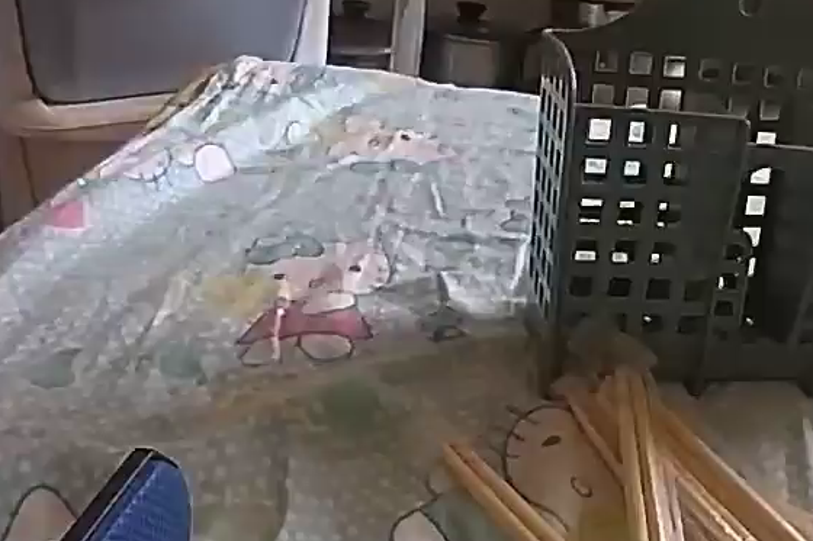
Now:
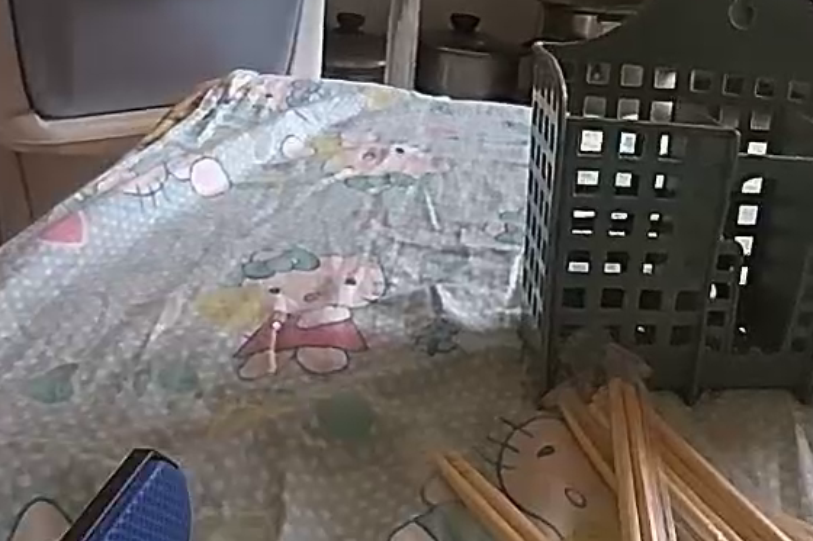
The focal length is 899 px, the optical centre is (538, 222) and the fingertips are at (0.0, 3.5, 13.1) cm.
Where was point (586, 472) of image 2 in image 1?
[592, 462]
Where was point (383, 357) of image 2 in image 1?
[389, 344]
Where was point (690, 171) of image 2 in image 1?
[699, 161]
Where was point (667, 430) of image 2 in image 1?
[674, 420]
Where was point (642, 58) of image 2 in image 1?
[651, 47]
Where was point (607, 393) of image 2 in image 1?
[614, 383]
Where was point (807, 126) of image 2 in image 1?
out of view
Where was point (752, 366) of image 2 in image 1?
[760, 357]
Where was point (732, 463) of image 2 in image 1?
[739, 454]
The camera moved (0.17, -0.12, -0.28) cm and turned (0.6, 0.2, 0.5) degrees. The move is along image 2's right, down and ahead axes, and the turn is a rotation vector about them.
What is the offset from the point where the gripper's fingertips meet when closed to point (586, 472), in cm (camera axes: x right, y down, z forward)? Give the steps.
Match in image 1: (592, 462)
Lens distortion: small
Corrected for the turn = (592, 462) rotated by (-0.6, -0.2, -0.5) degrees = (591, 472)
Disparity in x = 591 - 586 = 5 px, too small to triangulate
Depth by eye ≈ 28.0 cm
Right of the camera ≈ 1.5 cm
Down from the camera ≈ 8.0 cm
Offset = (right, down, depth) - fingertips = (1.5, 8.0, 28.0) - (0.0, 3.5, 13.1) = (1.5, 4.5, 14.9) cm
Would closing now pinch that exact spot? no
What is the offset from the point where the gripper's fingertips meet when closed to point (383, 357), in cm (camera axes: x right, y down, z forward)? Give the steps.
Match in image 1: (389, 344)
Lens distortion: small
Corrected for the turn = (389, 344) rotated by (-0.6, -0.2, -0.5) degrees = (387, 355)
Disparity in x = 387 - 383 = 4 px, too small to triangulate
Depth by eye ≈ 33.2 cm
Right of the camera = (x - centre x) × depth / focal length = (383 - 538) × 33.2 / 899 = -5.7 cm
Down from the camera = (y - centre y) × depth / focal length = (357 - 222) × 33.2 / 899 = 5.0 cm
Offset = (right, down, depth) - fingertips = (-5.7, 5.0, 33.2) - (0.0, 3.5, 13.1) = (-5.7, 1.5, 20.1) cm
Would closing now pinch that exact spot? no
